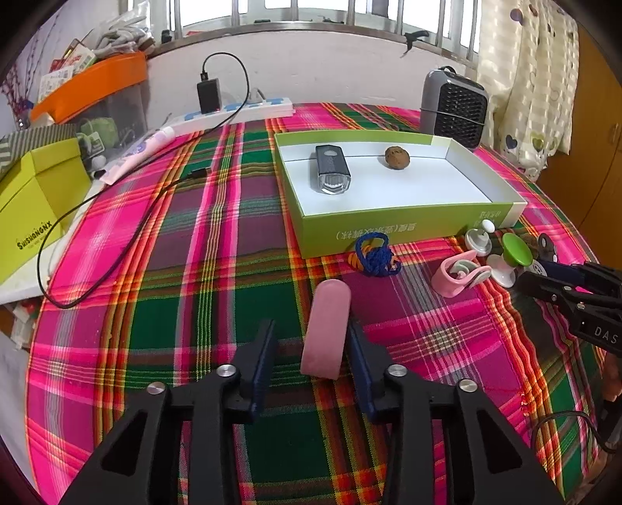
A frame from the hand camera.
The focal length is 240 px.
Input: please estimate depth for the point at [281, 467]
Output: 80 mm
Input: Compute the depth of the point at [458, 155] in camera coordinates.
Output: 249 mm
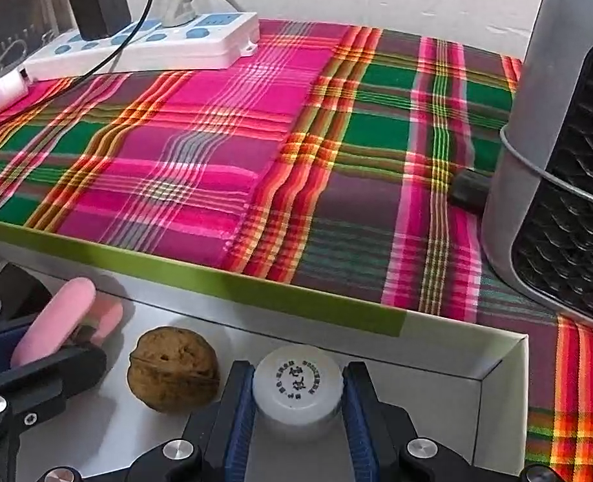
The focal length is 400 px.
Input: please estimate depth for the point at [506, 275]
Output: 136 mm
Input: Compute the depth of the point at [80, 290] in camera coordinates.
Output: 123 mm
